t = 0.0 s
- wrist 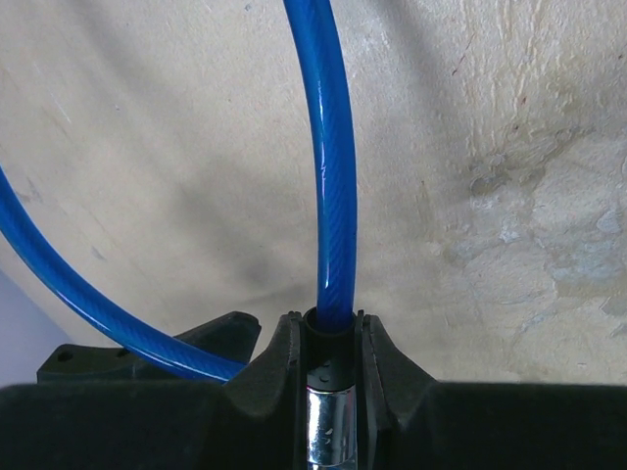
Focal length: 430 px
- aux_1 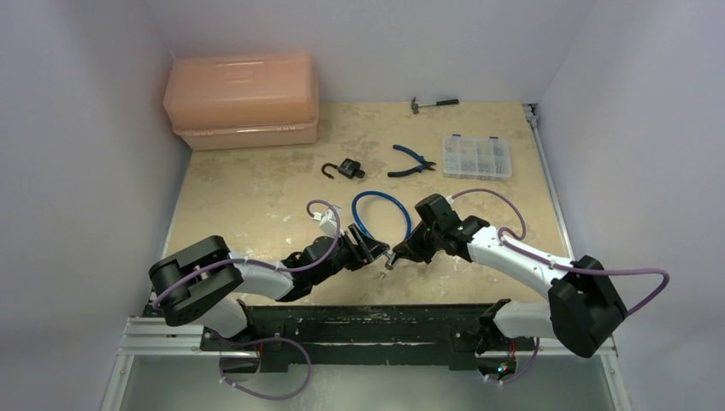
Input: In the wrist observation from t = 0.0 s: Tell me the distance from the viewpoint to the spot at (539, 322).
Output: 16.9 cm
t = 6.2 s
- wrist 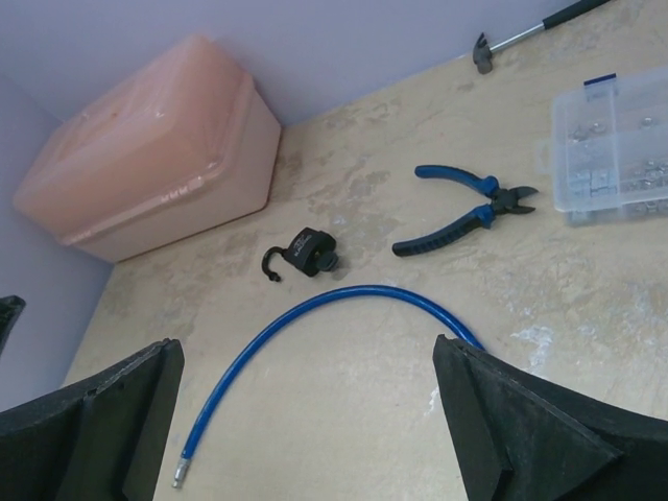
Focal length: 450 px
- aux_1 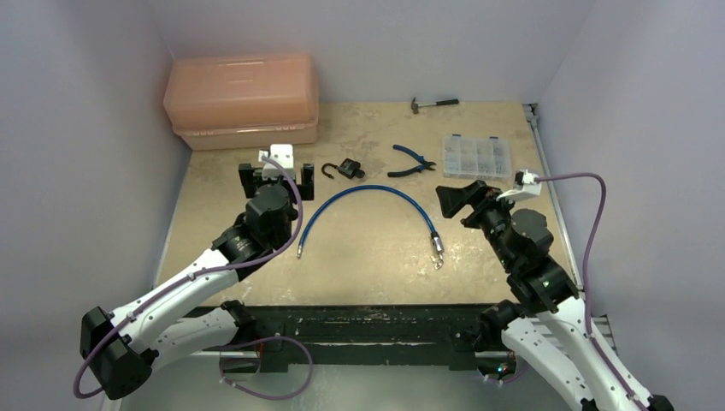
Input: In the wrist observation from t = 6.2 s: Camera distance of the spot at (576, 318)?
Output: 37.6 cm
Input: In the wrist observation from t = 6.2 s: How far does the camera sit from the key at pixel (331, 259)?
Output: 53.6 cm
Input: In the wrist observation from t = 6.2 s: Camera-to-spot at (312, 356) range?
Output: 50.2 cm
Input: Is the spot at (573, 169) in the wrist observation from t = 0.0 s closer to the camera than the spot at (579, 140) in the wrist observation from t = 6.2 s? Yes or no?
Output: yes
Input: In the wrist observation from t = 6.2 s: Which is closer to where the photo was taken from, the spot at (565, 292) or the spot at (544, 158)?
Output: the spot at (565, 292)
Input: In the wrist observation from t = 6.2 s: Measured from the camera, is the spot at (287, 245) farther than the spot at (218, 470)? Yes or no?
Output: yes
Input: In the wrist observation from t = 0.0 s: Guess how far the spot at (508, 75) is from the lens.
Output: 12.2 cm
